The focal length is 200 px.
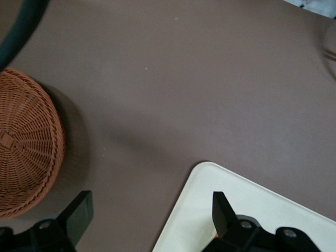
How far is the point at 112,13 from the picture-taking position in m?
0.412

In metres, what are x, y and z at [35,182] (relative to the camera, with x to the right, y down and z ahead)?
(-0.278, 0.110, 0.420)

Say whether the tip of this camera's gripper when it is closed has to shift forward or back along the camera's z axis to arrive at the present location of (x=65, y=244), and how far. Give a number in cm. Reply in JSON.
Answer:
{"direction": "back", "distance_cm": 8.0}

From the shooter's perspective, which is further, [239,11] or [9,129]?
[9,129]

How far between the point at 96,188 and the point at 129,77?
23.7cm

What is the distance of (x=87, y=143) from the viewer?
419mm

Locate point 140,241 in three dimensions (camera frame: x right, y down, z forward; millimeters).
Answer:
(-60, 227, 410)

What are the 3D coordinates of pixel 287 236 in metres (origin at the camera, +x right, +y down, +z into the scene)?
(0.054, 0.049, 0.092)

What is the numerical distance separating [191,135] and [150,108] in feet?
0.316

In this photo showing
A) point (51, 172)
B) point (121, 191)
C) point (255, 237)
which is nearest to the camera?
point (255, 237)

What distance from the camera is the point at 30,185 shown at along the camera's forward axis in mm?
423

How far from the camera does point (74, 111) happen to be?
0.422m

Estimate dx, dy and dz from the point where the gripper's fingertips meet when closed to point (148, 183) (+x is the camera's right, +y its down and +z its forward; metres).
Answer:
(-0.029, 0.058, 0.243)

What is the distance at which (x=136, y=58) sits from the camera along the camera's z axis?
40.7cm

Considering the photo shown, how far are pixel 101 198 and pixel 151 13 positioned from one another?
0.387 meters

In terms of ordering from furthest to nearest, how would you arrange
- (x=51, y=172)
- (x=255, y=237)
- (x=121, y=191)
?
(x=121, y=191)
(x=51, y=172)
(x=255, y=237)

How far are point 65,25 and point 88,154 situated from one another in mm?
274

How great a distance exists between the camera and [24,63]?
434 millimetres

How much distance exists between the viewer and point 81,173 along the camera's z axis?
1.383 feet

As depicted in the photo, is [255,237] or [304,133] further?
[304,133]

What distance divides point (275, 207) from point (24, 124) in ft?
1.711

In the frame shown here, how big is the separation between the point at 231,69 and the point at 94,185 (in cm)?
35.7

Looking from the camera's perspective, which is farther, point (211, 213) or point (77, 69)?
point (77, 69)

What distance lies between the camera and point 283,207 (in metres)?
0.376

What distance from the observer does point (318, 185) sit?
0.370 m

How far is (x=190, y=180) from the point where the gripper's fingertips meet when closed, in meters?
0.240

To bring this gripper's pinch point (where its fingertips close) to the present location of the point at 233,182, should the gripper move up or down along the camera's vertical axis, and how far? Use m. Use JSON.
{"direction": "down", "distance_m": 0.050}
